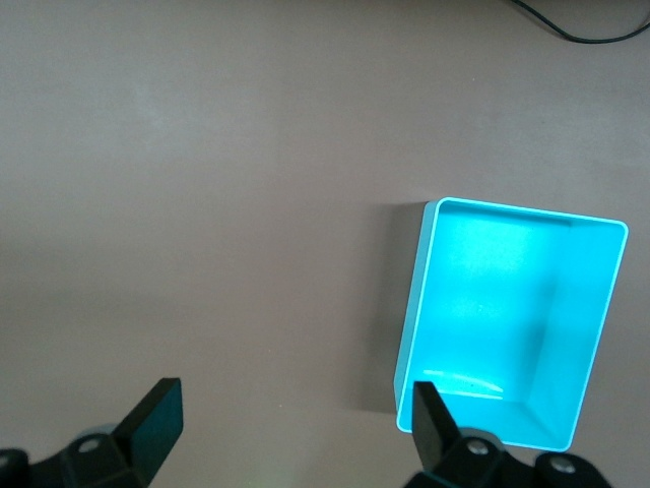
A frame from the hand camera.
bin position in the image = <507, 305>
